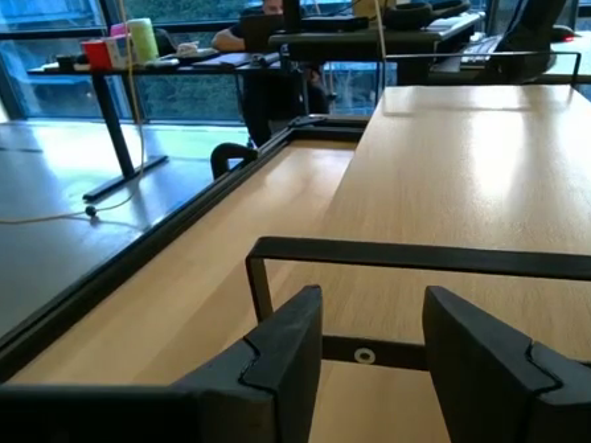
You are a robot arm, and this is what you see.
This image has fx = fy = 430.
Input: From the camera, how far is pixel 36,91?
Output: 4100 millimetres
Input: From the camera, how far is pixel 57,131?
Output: 4147 millimetres
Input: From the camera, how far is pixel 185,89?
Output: 3555 millimetres
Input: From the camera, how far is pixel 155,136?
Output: 3650 millimetres
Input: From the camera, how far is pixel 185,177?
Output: 2969 millimetres
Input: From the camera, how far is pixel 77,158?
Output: 3498 millimetres
